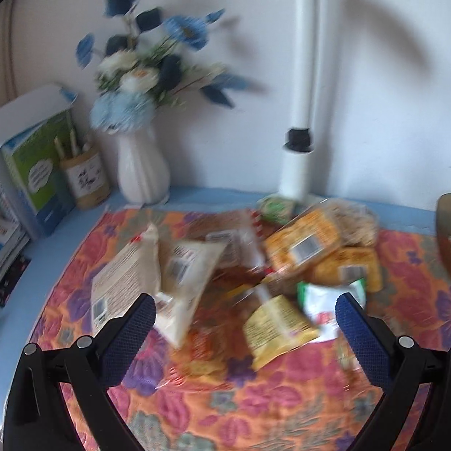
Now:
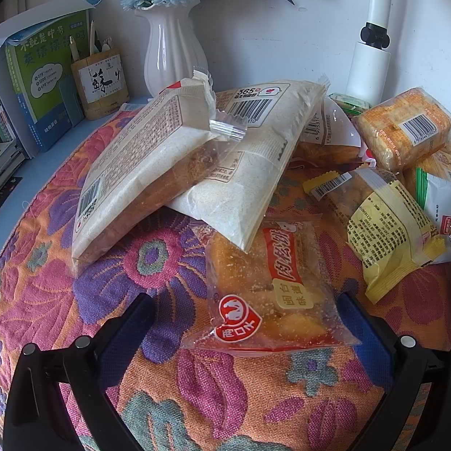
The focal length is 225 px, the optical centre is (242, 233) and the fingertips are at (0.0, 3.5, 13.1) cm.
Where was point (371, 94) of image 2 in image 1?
[297, 192]
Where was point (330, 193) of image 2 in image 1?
[238, 303]
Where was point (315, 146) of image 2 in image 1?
[233, 267]
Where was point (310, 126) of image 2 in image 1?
[226, 257]
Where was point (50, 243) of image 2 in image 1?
[74, 328]
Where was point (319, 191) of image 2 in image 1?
[234, 300]
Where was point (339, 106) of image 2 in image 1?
[257, 223]
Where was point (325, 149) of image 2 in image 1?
[240, 269]
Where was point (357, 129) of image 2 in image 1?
[263, 250]
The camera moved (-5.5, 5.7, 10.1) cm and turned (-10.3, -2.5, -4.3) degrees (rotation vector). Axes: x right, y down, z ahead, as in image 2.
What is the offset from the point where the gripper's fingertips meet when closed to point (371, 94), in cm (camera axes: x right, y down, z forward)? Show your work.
Match in image 1: (297, 192)
Lens distortion: too large to triangulate
Depth by eye ≈ 20.0 cm
Right of the camera ≈ 15.6 cm
Down from the camera ≈ -16.9 cm
Offset = (right, down, depth) - fingertips = (15.6, -16.9, 20.0) - (0.0, 3.5, 13.1) = (15.6, -20.4, 6.9) cm
Between the fingers? no
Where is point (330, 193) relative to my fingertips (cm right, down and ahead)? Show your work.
Match in image 1: (238, 303)
Lens distortion: small
With the camera's turn undone = (238, 303) rotated by (10.3, 2.5, 4.3) degrees = (244, 260)
Disparity in x = 244 - 330 = -86 px
Pixels from centre = 244 - 242 = 2 px
Depth = (focal length × move right - pixels from centre × move ahead) / disparity = (225 × (-5.5) - 2 × 10.1) / (-86) = (-1237.5 - 20.2) / (-86) = -1257.7 / (-86) = 14.6 cm
Right of the camera ≈ 6.1 cm
Down from the camera ≈ -2.8 cm
Offset = (right, down, depth) - fingertips = (6.1, -2.8, 14.6) - (0.0, 3.5, 13.1) = (6.1, -6.3, 1.5) cm
Between the fingers? no
